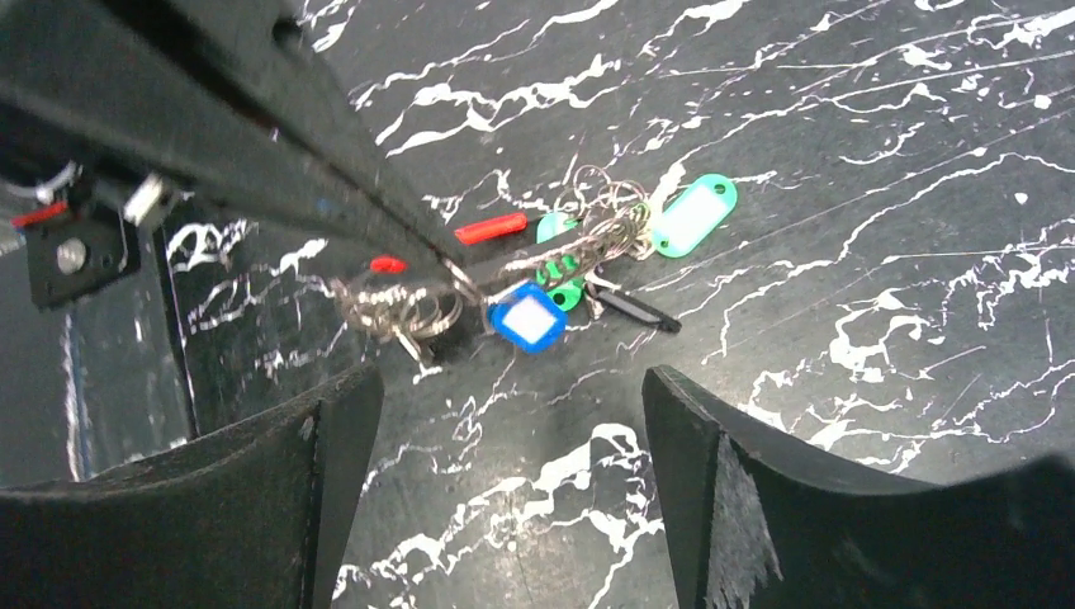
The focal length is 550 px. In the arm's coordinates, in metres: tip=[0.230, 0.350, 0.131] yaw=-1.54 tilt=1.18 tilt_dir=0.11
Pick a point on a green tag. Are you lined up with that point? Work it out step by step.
Green tag: pixel (704, 206)
Going straight down, the gripper lands at: (569, 419)
Offset right in the picture ≈ 0.069 m
Offset up in the picture ≈ 0.098 m
Picture right, in the arm's axes = (cos(yaw), sin(yaw)) = (cos(-1.54), sin(-1.54)) = (0.031, -1.000)
Picture up, in the arm's axes = (-sin(yaw), cos(yaw)) = (1.000, 0.031)
Move = offset right × picture right + offset up × picture up = 0.069 × (0.031, -1.000) + 0.098 × (1.000, 0.031) = (0.100, -0.066) m
Goal = tip + move = (0.230, 0.350) + (0.100, -0.066) = (0.330, 0.284) m
Distance to move = √(0.100² + (-0.066)²) = 0.120 m
Lined up (within 0.02 m)? 0.120 ≥ 0.02, so no
